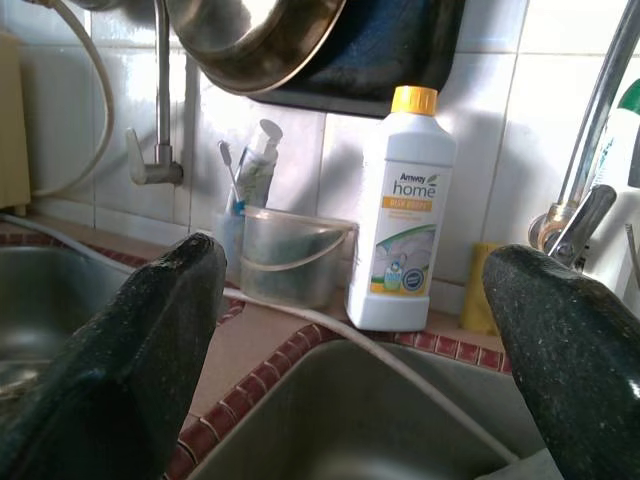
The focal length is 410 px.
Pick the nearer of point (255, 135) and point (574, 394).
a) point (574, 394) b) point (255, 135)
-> a
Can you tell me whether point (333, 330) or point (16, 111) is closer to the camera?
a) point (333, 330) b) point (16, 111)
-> a
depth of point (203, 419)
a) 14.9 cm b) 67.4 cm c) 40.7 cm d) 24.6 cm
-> d
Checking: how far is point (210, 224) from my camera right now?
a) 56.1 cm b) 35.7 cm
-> a
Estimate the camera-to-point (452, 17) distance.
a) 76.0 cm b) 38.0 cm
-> b
